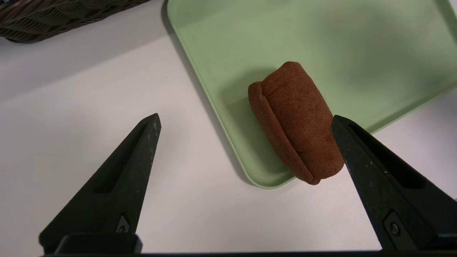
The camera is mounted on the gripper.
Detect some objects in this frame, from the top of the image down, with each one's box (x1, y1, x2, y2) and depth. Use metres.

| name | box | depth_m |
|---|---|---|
| light green tray | [167, 0, 457, 188] | 0.321 |
| brown folded cloth | [248, 62, 344, 185] | 0.231 |

